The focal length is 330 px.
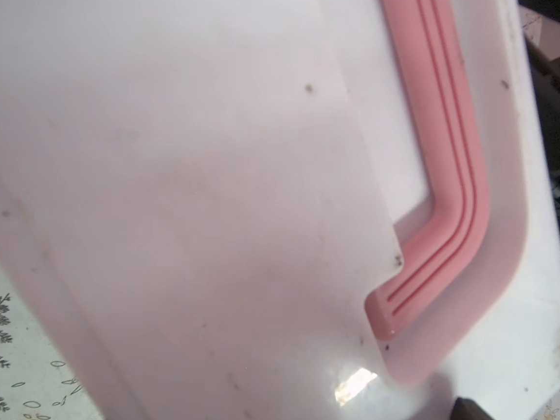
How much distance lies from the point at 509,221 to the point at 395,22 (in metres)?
0.058

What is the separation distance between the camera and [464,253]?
0.275 ft

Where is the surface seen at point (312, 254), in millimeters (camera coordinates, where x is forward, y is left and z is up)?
(71, -7, -9)

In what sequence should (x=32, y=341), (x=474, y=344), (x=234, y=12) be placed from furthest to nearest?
(x=32, y=341)
(x=474, y=344)
(x=234, y=12)

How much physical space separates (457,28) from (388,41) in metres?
0.017

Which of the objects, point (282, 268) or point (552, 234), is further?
point (552, 234)

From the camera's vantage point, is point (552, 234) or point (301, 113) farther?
point (552, 234)

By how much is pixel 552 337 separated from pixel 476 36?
3.53 inches

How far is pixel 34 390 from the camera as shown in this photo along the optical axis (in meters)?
0.173

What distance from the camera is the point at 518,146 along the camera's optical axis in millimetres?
83

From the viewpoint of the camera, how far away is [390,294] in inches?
3.20

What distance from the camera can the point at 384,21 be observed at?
0.080 meters

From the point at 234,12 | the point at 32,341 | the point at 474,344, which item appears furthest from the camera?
the point at 32,341

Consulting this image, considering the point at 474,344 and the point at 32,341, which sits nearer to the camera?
the point at 474,344

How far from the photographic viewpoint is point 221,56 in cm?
6.3

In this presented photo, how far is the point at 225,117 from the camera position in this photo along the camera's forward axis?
64 mm

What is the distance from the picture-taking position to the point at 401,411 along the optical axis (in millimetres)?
79

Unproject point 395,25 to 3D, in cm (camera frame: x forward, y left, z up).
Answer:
(7.9, -2.8, 4.2)

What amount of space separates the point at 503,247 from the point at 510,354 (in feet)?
0.098

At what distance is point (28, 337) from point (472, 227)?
0.676ft

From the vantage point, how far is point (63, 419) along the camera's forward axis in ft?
0.580

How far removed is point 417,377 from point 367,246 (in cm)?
3.5

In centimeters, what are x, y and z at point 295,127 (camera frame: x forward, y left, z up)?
(6.8, -0.3, 1.6)
